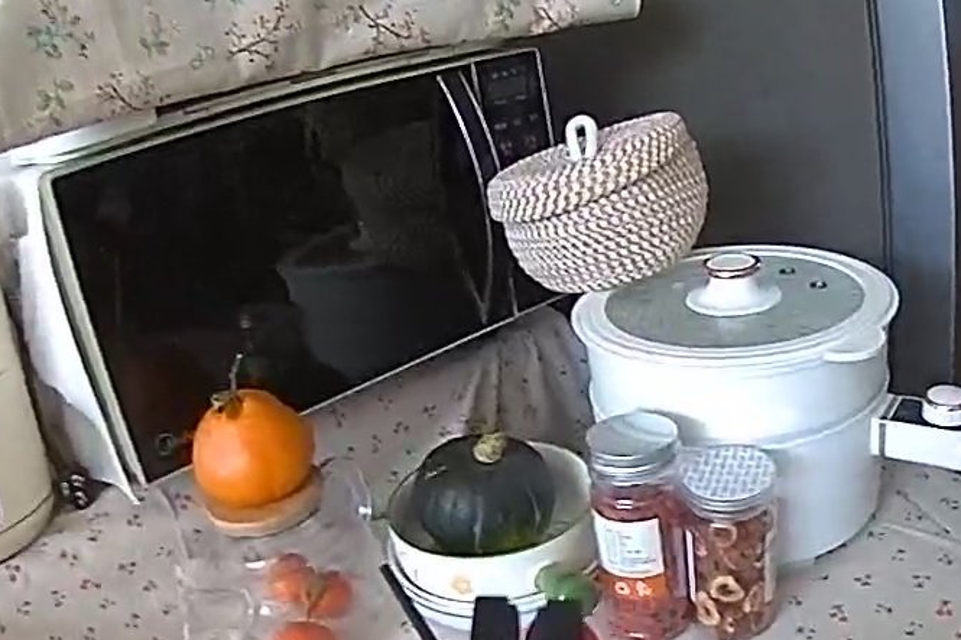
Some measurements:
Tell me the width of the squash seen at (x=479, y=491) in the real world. For the squash seen at (x=479, y=491), the width is 4.0 inches.
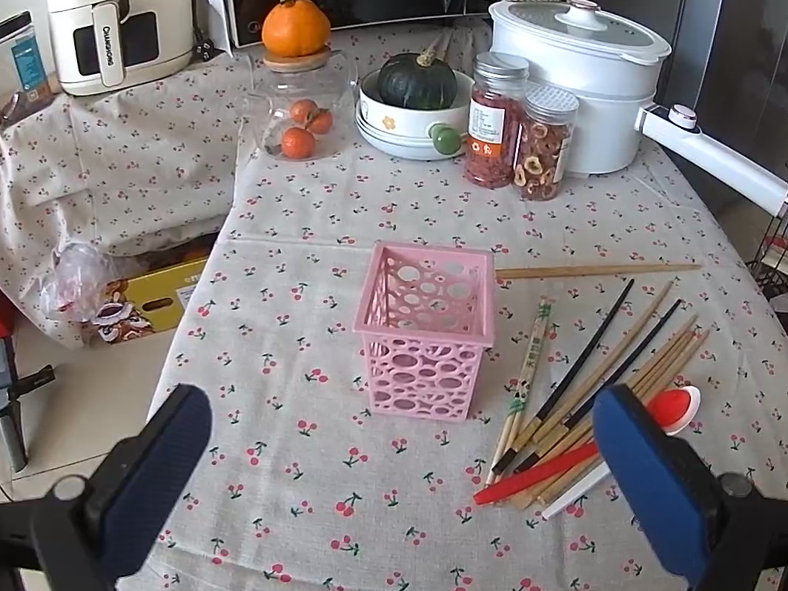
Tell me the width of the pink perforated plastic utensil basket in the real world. For the pink perforated plastic utensil basket, the width is 2.9 inches.
